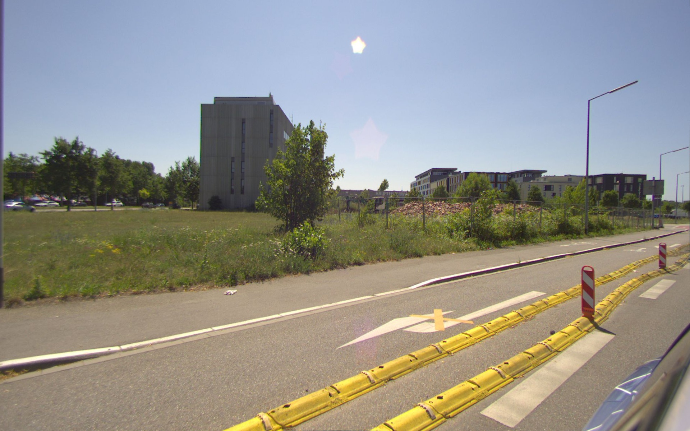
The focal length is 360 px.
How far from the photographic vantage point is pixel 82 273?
6.59m

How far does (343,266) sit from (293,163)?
807cm

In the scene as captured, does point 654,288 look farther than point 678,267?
No

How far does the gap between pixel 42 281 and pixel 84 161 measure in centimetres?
5643

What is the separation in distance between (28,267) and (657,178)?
48.3m

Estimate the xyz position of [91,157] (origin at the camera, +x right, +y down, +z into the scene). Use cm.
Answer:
(-3752, -777, 5371)

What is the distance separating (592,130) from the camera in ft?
72.2

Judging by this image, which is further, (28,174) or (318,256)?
(28,174)

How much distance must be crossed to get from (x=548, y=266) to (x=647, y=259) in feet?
14.3

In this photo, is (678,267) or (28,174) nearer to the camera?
(678,267)

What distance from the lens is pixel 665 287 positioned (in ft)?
23.9

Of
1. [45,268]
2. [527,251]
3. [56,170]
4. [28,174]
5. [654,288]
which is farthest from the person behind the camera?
[28,174]

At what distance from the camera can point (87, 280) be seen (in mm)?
5706

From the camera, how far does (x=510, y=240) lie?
15640 mm

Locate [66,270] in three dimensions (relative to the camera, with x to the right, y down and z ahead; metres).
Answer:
(-5.10, 1.06, 6.63)

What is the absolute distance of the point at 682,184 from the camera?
199 feet

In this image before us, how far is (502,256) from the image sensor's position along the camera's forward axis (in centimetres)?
1144

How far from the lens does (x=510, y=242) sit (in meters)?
15.3

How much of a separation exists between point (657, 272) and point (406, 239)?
6689 millimetres

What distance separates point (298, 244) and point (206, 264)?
2357 millimetres

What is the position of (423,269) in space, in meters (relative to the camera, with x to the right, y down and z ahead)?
(2.05, 1.37, 8.75)

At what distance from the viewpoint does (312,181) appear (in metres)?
16.7

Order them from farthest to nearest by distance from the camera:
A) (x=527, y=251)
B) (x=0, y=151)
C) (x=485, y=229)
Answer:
(x=485, y=229), (x=527, y=251), (x=0, y=151)
